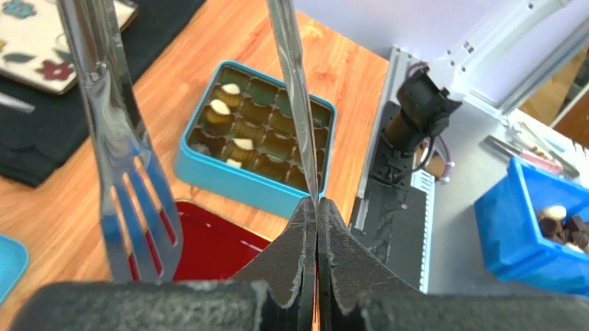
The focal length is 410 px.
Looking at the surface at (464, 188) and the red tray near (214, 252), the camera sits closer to the red tray near (214, 252).
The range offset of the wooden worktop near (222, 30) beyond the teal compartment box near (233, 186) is 21 centimetres.
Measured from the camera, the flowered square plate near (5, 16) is 54 centimetres away.
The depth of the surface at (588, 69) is 278 centimetres.
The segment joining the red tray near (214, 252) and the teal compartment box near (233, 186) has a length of 8 centimetres.
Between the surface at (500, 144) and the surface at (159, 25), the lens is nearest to the surface at (159, 25).
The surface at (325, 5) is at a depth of 86 centimetres.
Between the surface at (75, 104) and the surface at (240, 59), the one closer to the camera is the surface at (75, 104).
